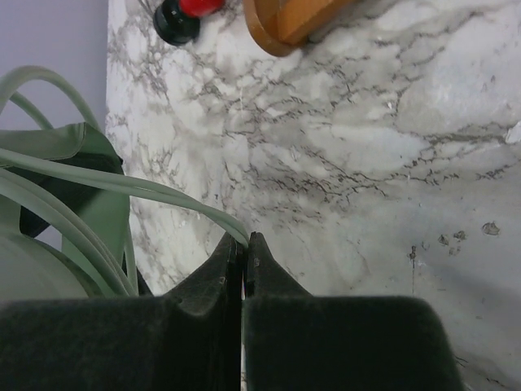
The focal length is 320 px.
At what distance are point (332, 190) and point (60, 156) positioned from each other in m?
0.16

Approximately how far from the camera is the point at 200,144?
0.33m

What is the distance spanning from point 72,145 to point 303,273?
0.17 metres

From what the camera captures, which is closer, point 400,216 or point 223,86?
point 400,216

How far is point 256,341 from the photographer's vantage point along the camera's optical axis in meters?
0.03

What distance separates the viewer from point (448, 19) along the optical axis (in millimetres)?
135

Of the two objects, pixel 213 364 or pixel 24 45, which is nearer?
pixel 213 364

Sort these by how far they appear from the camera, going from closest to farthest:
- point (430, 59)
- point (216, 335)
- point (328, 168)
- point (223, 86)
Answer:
point (216, 335), point (430, 59), point (328, 168), point (223, 86)

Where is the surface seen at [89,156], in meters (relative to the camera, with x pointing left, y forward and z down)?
(0.110, 0.201, -0.026)

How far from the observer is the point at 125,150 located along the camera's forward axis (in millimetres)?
564

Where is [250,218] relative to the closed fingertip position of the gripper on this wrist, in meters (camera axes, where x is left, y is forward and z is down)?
(0.005, 0.114, -0.002)

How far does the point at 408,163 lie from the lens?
0.15 m

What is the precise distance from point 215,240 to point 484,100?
0.797 ft

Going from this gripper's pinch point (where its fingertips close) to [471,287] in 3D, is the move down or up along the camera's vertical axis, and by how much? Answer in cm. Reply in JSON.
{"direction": "down", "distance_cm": 1.9}

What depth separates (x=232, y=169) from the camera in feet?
0.93

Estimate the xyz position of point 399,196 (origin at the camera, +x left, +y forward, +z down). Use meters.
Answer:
(-0.068, 0.157, -0.001)

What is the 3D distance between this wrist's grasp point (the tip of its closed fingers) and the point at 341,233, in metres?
0.07

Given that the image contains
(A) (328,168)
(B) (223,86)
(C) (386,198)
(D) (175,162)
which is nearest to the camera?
(C) (386,198)

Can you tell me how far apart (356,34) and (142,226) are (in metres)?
0.43

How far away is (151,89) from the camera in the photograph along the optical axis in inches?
17.37

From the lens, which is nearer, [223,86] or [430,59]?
[430,59]

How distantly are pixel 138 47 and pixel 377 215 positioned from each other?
0.46 meters

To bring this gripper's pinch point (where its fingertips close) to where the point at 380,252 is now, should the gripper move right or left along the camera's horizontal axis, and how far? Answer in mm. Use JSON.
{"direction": "right", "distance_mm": 68}

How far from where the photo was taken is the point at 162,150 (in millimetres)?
417

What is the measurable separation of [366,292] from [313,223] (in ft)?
0.17

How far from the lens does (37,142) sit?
0.18 metres

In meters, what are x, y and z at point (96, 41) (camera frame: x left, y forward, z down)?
(0.355, 0.676, -0.336)
